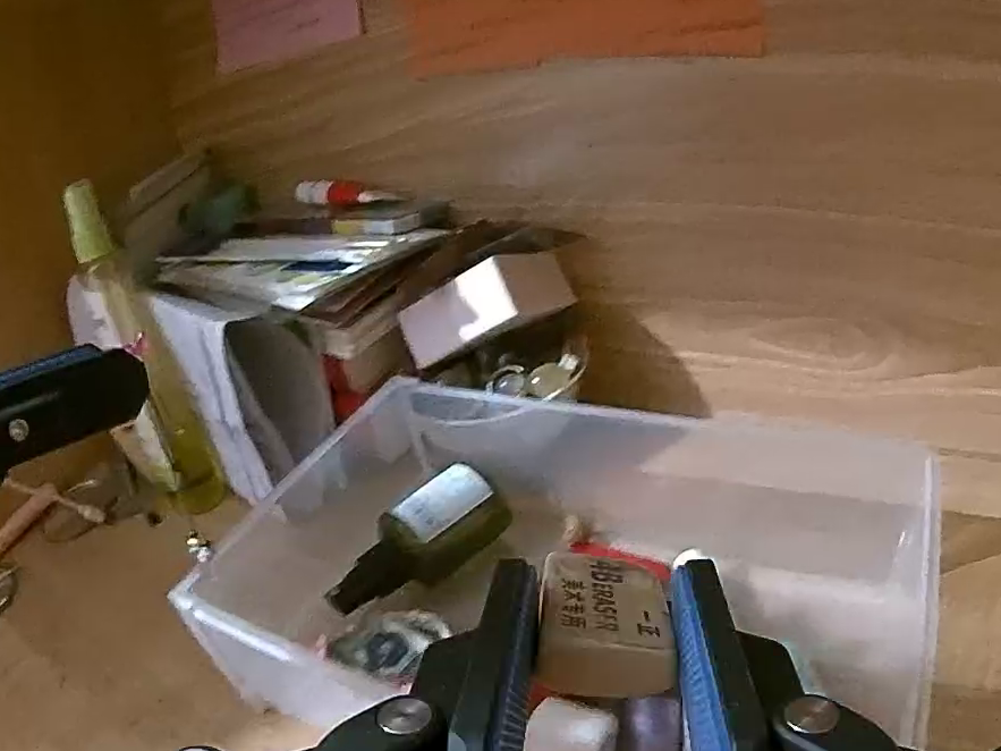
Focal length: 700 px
To check whether a tray fits between them, you run a ruler from the dark bottle at (455, 515) toward the beige eraser. Which way in the picture does it point, left or right? Answer: right
If an outpainting tool extended the scene outward past the beige eraser, away from the dark bottle at (455, 515), which border would grow, left or right? Answer: right
To focus on the beige eraser instead of the dark bottle at (455, 515), should a photographer set the lens farther or nearer? Answer: nearer
Would the beige eraser lead if the beige eraser and the dark bottle at (455, 515) got reeled in toward the camera together? Answer: yes
